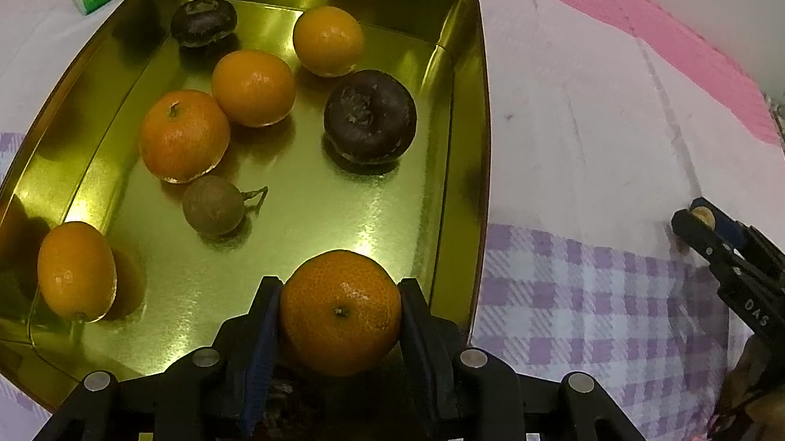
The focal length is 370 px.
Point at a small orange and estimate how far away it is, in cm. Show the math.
Location: (341, 300)
Endpoints: (291, 344), (392, 281)
Size in the image = sqrt((392 - 291)^2 + (344 - 281)^2) = 119 px
Actual size: about 3.5 cm
Depth = focal length * actual size / size in the image = 370 * 3.5 / 119 = 10.9 cm
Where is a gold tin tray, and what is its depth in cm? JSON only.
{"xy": [418, 216], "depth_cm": 16.5}
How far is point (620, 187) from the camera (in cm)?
18.9
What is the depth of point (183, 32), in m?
0.17
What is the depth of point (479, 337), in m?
0.14
